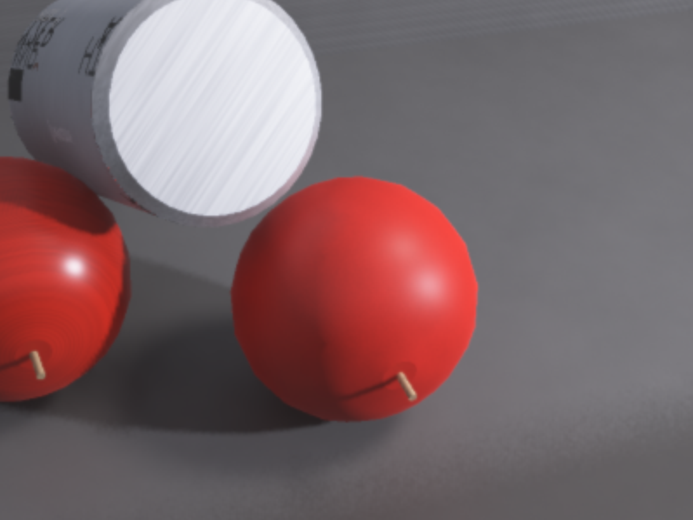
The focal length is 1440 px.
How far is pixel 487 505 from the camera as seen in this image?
0.469 meters

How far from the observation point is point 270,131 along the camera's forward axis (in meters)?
0.441

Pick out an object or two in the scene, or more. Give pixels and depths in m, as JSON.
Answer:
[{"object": "can", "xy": [169, 96], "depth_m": 0.425}]

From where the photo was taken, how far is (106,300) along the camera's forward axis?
0.452 m

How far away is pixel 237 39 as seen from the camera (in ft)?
1.416

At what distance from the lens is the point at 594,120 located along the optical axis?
0.657 metres

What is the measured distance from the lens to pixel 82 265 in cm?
44.3
